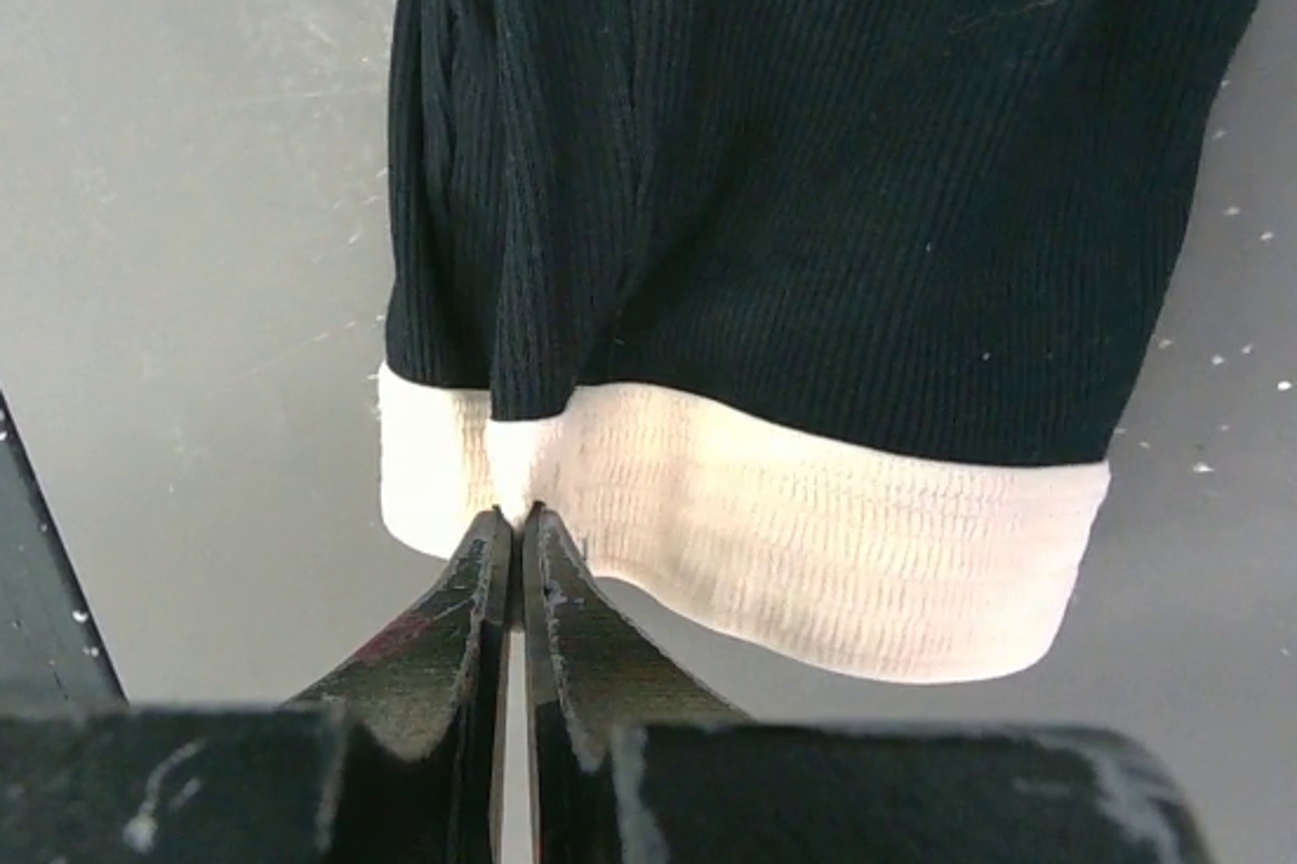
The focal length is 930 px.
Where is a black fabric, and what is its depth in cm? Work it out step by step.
Pixel: (808, 130)
Edges: (390, 137), (1200, 151)
Size in the image = sqrt((1200 - 390)^2 + (151 - 137)^2) = 810 px
Physical size: about 13.4 cm
Distance from the camera = focal length * physical size / size in the image = 930 * 13.4 / 810 = 15.4 cm
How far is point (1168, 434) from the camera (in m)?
0.169
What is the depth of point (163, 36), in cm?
18.6
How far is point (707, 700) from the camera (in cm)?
7.9
